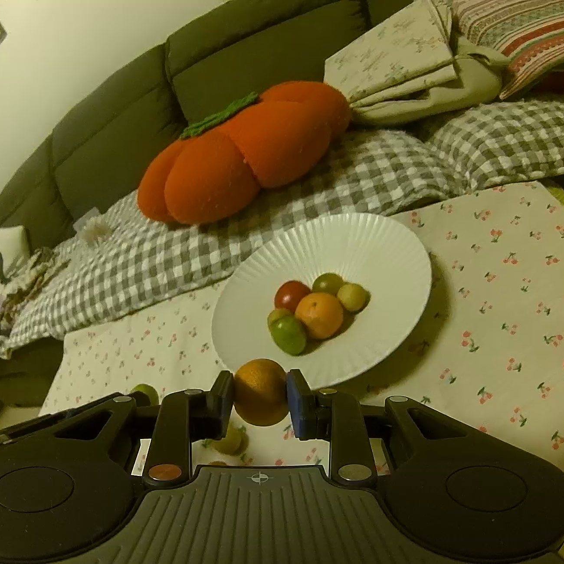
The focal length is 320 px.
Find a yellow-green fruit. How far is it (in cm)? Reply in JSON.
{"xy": [230, 447], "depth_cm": 24.9}
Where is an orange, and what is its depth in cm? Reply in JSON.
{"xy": [319, 310], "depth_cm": 27.1}
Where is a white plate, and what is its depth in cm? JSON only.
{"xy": [369, 249], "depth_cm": 30.9}
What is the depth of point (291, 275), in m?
0.353
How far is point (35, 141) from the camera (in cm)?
104.2
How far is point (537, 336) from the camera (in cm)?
18.3
